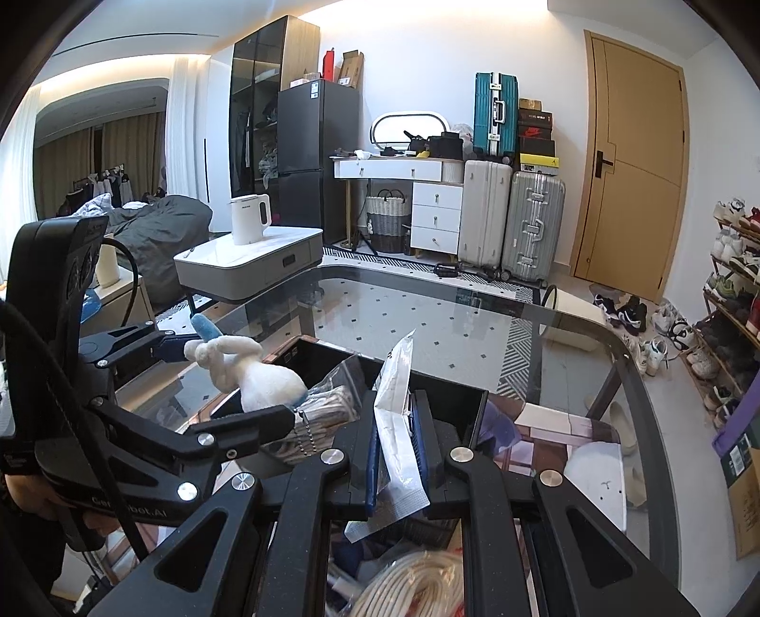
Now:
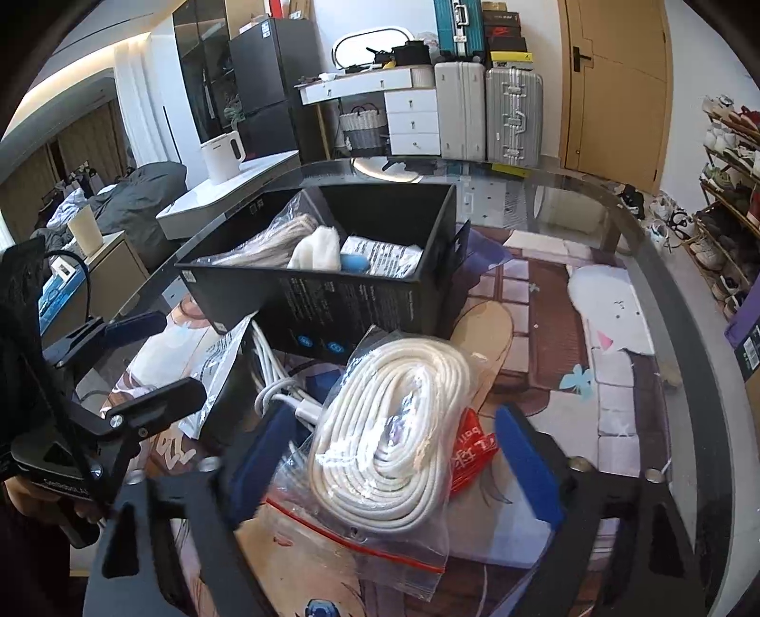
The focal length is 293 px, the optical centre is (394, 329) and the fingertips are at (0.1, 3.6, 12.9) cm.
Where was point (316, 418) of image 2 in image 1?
[351, 597]
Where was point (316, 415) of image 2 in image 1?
[351, 593]
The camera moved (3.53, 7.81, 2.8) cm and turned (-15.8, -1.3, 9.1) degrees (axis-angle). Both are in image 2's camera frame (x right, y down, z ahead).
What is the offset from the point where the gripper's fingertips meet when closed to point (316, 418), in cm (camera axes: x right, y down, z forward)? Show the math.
Same point in image 1: (351, 597)
Lens distortion: large, but it mostly cancels out here
Corrected for the turn = (351, 597) rotated by (15.8, 1.3, -9.1) degrees = (394, 478)
Parallax in x = 394 - 316 = 78 px
Pixels from centre = 394 - 394 = 0 px
Depth = (focal length × move right - pixels from centre × move ahead) / parallax = (293 × 3.53 - 0 × 2.8) / 78 = (1034.29 - 0) / 78 = 1034.29 / 78 = 13.3 cm
Right of the camera ≈ -3.7 cm
Down from the camera ≈ 4.3 cm
From the fingertips = (right, down, depth) - fingertips = (-3.7, 4.3, 13.3) - (0.1, 3.6, 12.9) = (-3.8, 0.7, 0.4) cm
Between the fingers? maybe
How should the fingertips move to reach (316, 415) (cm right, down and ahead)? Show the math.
Same point in image 1: (351, 593)
Lens distortion: large, but it mostly cancels out here
Corrected for the turn = (351, 593) rotated by (15.8, 1.3, -9.1) degrees = (394, 475)
Parallax in x = 394 - 316 = 78 px
Pixels from centre = 394 - 394 = 0 px
Depth = (focal length × move right - pixels from centre × move ahead) / parallax = (293 × 3.53 - 0 × 2.8) / 78 = (1034.29 - 0) / 78 = 1034.29 / 78 = 13.3 cm
Right of the camera ≈ -3.7 cm
Down from the camera ≈ 4.1 cm
From the fingertips = (right, down, depth) - fingertips = (-3.7, 4.1, 13.3) - (0.1, 3.6, 12.9) = (-3.8, 0.5, 0.4) cm
Between the fingers? maybe
